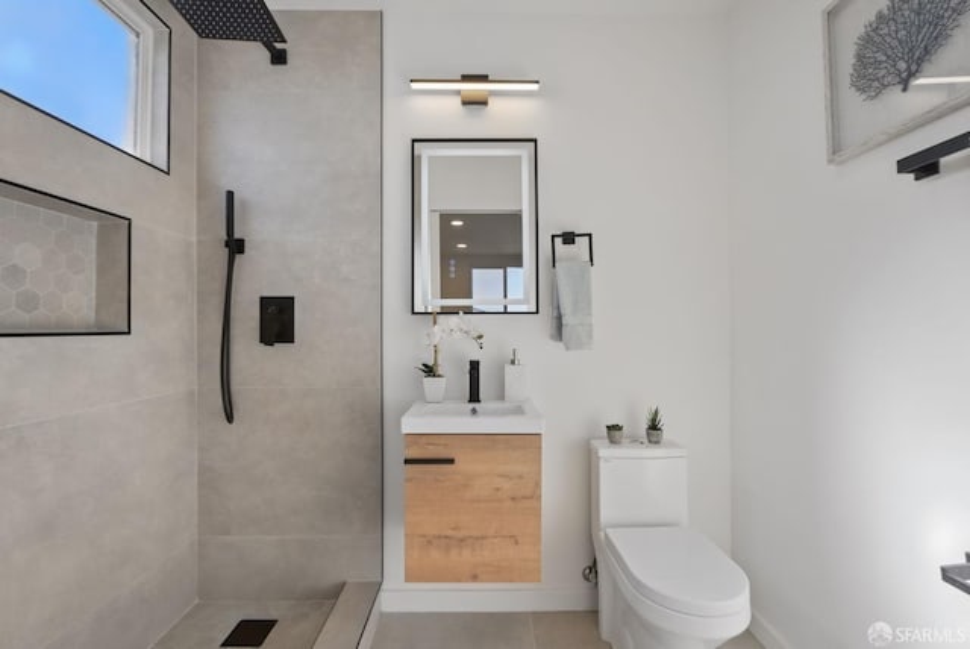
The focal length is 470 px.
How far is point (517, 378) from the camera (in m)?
2.041
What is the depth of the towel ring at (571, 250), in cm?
209.4
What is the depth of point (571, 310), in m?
2.037
